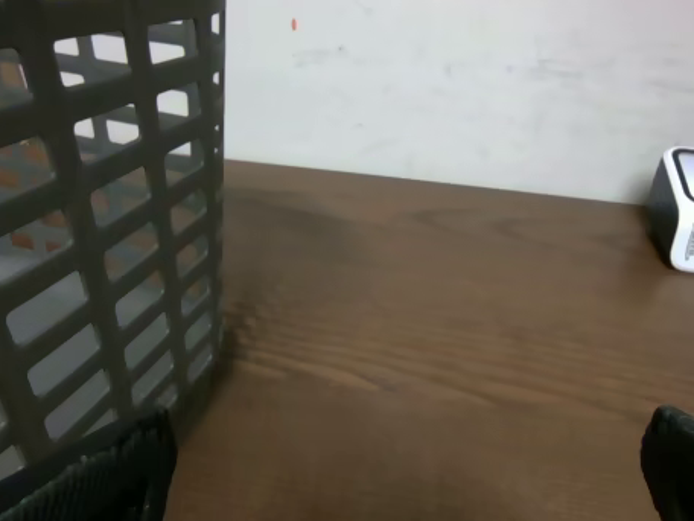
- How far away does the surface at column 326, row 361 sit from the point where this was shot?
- Approximately 34.5 cm
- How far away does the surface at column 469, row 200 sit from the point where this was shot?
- Approximately 56.7 cm
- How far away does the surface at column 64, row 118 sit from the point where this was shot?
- Approximately 15.0 cm
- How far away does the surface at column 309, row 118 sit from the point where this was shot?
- Approximately 60.7 cm
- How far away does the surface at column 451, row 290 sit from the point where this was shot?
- Approximately 41.8 cm
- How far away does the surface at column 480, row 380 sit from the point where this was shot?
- Approximately 32.9 cm
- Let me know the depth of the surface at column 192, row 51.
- Approximately 19.7 cm
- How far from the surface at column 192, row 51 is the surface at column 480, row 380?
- Approximately 25.7 cm
